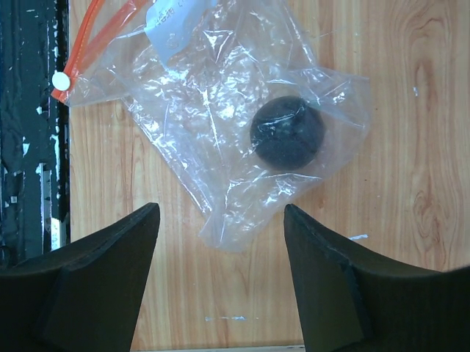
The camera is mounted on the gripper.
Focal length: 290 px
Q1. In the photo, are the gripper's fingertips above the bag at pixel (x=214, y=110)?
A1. No.

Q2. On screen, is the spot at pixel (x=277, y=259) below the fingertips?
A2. Yes.

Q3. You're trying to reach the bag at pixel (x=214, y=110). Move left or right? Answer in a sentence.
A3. In the photo, the bag at pixel (x=214, y=110) is found to the left of the gripper.

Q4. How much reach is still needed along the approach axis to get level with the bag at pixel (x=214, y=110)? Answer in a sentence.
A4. Along the tool axis, the bag at pixel (x=214, y=110) sits beyond the tool tip by 15.4 centimetres.

